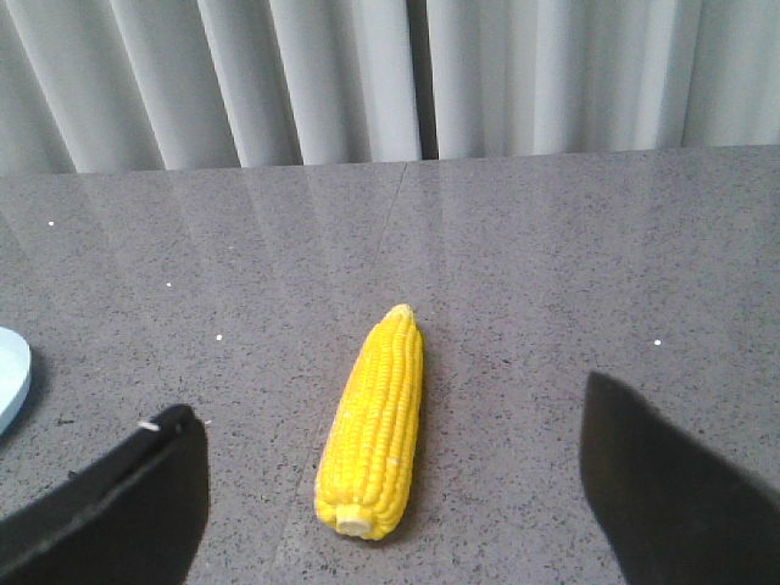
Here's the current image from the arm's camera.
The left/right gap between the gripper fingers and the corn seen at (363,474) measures 1.6 cm to the left.
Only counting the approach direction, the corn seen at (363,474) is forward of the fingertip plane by 15.7 cm.
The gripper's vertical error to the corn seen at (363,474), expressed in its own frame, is 13.2 cm down.
